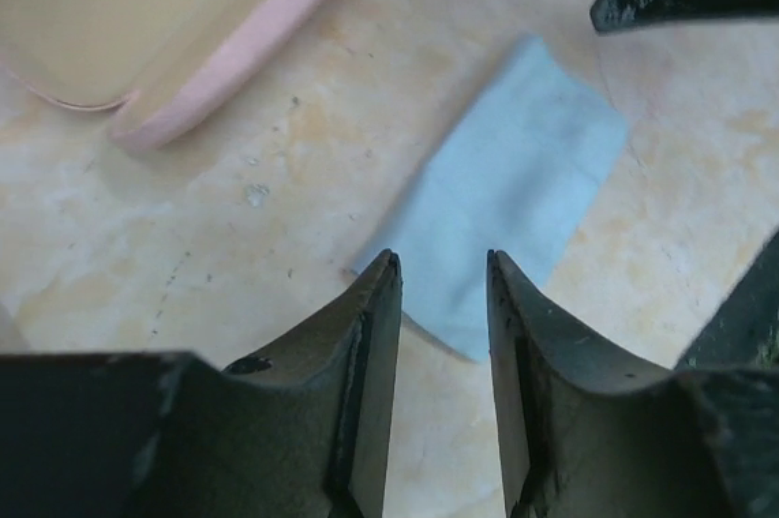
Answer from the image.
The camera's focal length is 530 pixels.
**how far do the fingers have to go forward to get to the light blue cloth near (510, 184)
Give it in mm. Roughly is fine.**
71 mm

**Does the light blue cloth sit on the left-hand side of the gripper in this picture?**
no

**In a straight line, how far is the pink case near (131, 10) from the fingertips (mm)? Roughly is fine.**
165 mm

